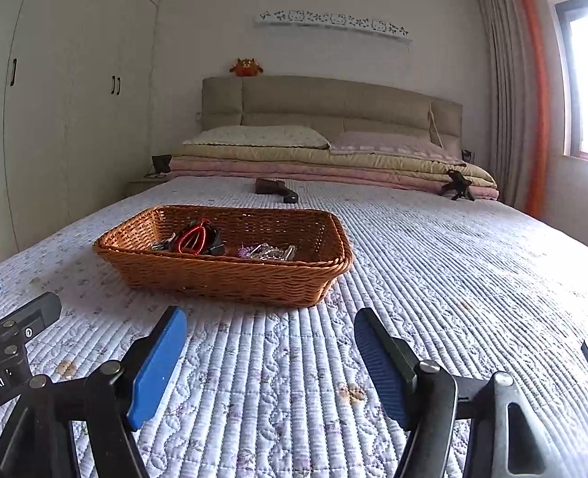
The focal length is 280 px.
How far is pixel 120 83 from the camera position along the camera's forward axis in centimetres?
137.1

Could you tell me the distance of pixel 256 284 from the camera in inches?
10.60

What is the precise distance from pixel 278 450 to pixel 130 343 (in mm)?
160

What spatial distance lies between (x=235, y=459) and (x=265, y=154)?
4.016 feet

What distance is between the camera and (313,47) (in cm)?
166.3

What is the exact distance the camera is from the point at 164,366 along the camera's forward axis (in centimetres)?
8.0

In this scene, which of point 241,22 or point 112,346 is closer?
point 112,346

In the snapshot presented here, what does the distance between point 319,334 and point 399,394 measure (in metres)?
0.19

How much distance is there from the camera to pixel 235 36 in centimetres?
163.0

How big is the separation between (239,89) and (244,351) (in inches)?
71.82

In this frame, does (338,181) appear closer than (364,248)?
No

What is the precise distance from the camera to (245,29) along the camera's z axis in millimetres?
1611

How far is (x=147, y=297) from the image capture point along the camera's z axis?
28.4 centimetres

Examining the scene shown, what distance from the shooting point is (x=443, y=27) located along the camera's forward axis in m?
1.53

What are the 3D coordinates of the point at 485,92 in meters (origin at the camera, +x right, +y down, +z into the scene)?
(1.639, -1.207, 1.692)

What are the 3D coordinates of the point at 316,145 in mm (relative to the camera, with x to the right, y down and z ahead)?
(111, -437, 1258)

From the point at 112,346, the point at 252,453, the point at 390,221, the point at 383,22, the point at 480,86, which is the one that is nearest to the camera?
the point at 252,453

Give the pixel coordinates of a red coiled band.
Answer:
(192,239)
